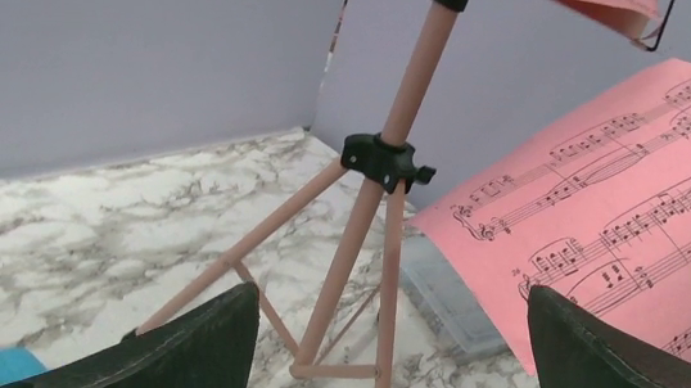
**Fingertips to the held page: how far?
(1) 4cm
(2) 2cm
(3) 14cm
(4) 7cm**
3

